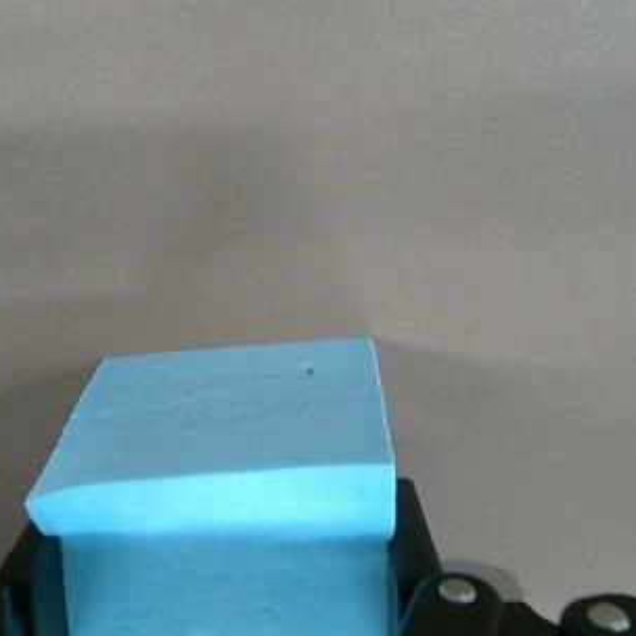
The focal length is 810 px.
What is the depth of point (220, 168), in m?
0.174
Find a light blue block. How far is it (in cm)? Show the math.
Pixel: (218, 484)
Edge pixels: (40, 529), (392, 529)
Span in the image = 392 − 40 = 352 px
Actual span ≈ 5.6 cm
Depth = focal length × actual span / span in the image = 810 × 5.6 / 352 = 12.9 cm
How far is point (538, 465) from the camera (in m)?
0.187
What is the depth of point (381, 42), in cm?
16.7
